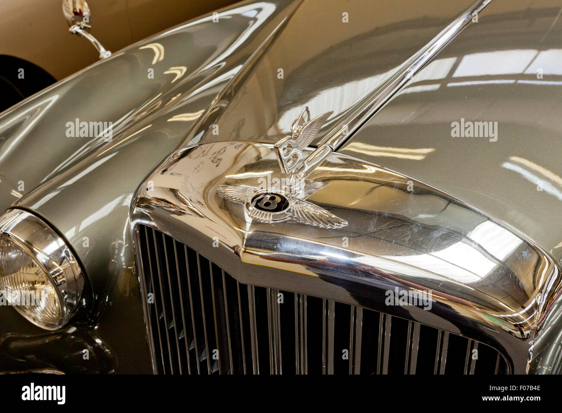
Test: the chrome mirror arm width greater than 0.03 m? Answer yes or no. No
